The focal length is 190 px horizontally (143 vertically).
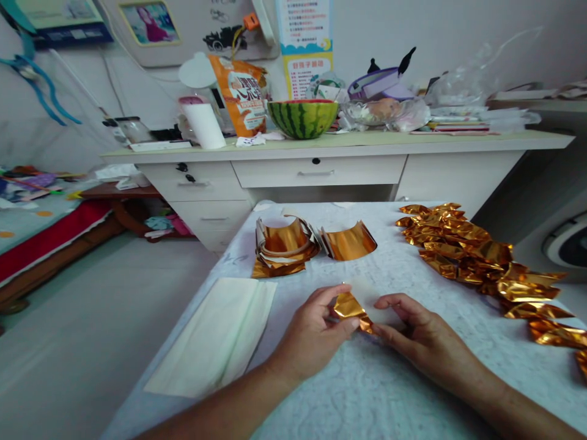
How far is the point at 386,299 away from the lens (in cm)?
24.1

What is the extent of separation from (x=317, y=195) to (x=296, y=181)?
0.502 meters

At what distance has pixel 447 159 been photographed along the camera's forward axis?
477 millimetres

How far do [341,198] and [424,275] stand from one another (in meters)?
0.805

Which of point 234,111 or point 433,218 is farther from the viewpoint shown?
point 234,111

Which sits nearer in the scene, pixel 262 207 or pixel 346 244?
pixel 346 244

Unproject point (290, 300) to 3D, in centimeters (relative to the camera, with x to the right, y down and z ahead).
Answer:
(-0.3, 18.4, 33.5)

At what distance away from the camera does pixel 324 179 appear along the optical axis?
0.579 m

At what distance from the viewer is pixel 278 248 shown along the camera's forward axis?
37.7 centimetres

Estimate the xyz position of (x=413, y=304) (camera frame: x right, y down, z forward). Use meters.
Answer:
(0.147, 0.138, 0.221)

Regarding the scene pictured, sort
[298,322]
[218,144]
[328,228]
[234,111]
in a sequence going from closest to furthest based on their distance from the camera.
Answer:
[298,322] → [328,228] → [218,144] → [234,111]

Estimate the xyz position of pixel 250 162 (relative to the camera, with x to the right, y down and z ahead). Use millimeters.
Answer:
(-122, -223, 564)

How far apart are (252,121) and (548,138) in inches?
33.19

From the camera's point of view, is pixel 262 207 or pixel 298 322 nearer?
pixel 298 322

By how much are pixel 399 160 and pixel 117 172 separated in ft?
4.679

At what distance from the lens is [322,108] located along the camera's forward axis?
0.470m

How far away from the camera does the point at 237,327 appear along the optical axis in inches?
11.71

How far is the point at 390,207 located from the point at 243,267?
1.478 ft

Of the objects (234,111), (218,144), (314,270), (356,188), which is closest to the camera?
(314,270)

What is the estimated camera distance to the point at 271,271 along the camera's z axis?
1.329ft

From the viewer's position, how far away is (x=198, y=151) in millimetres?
576

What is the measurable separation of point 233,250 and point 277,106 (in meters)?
0.493

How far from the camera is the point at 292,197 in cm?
110.4
